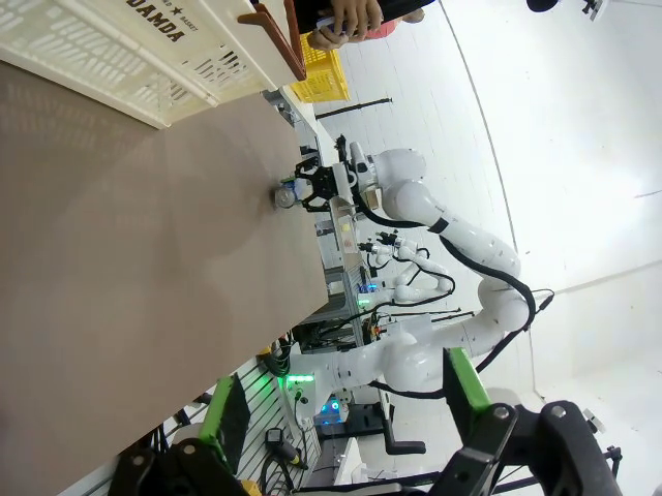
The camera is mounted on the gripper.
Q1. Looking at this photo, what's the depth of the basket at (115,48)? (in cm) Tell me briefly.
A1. Maybe 25.2 cm.

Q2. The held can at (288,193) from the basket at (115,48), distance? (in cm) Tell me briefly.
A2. It's about 62.8 cm.

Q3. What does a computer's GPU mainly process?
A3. Graphics and parallel calculations

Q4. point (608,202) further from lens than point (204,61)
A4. Yes

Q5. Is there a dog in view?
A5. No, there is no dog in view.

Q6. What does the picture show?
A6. A sideways view of a workspace where a white robot arm holds a small can-like object at a brown tabletop.

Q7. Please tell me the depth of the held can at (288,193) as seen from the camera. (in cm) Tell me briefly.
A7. Somewhere near 87.3 cm.

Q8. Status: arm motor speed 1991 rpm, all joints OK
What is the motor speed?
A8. 1991 rpm

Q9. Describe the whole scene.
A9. The image is turned on its side and shows a bright room with white walls and a brown table surface. A white robot arm with a black gripper reaches to a small object on the table, with another white arm farther back. A cream basket, a yellow basket and a person's hands are near the top, and dark gripper fingers with green parts are at the bottom.

